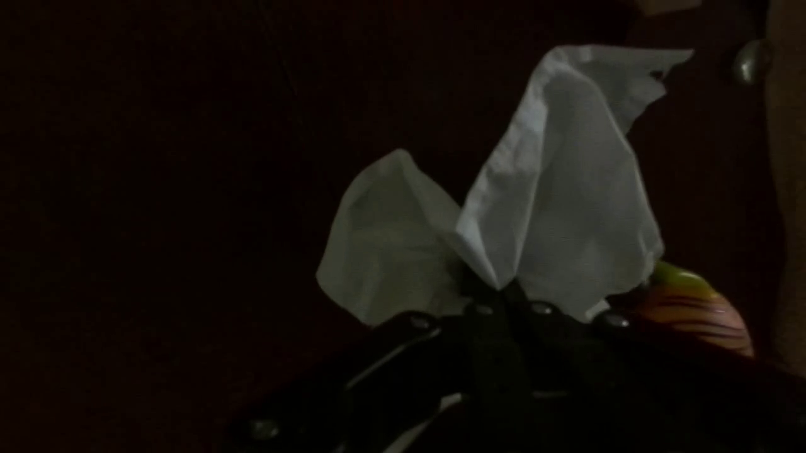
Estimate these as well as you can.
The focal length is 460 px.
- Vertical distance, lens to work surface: 16.5cm
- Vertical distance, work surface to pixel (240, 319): 0.0cm
